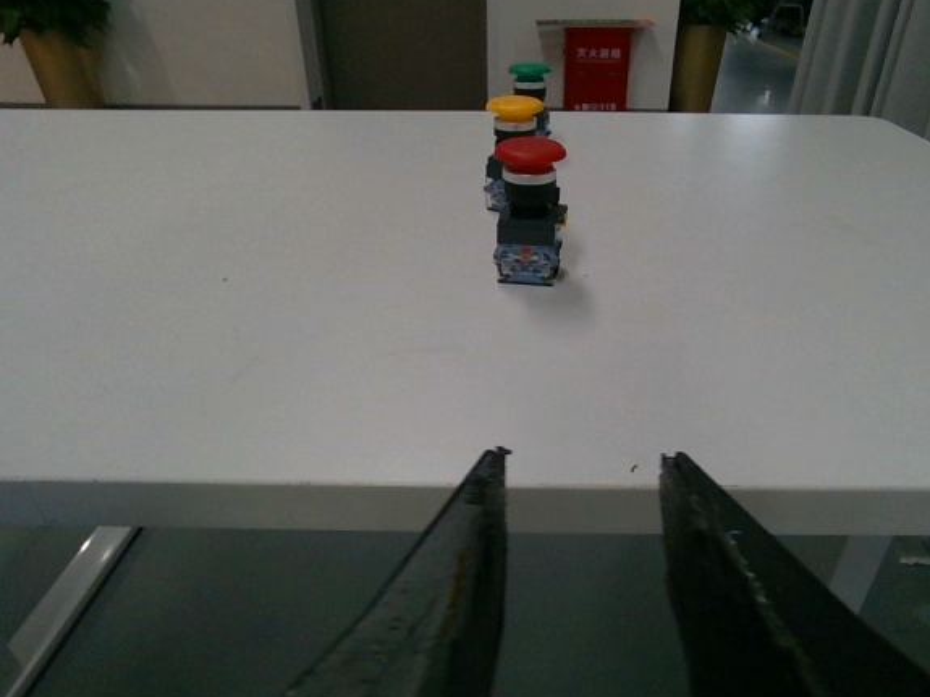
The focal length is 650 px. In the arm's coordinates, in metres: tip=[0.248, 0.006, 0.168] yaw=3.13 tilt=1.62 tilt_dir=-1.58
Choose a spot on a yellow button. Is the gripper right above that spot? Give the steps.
Yellow button: pixel (515, 110)
Spot straight below the gripper: below the image
Error right in the image ~ -0.012 m
Error up in the image ~ 0.368 m
Image right, in the arm's axes = (cos(yaw), sin(yaw)) = (cos(3.13), sin(3.13)) = (-1.000, 0.012)
Image up, in the arm's axes = (-sin(yaw), cos(yaw)) = (-0.012, -1.000)
Move = error right * image right + error up * image up = -0.012 * (-1.000, 0.012) + 0.368 * (-0.012, -1.000) = (0.008, -0.368) m
Goal = tip + move = (0.248, 0.006) + (0.008, -0.368) = (0.256, -0.362) m
Distance to move = sqrt(0.008**2 + (-0.368)**2) = 0.368 m
Lined up (within 0.02 m)? 0.368 >= 0.02, so no
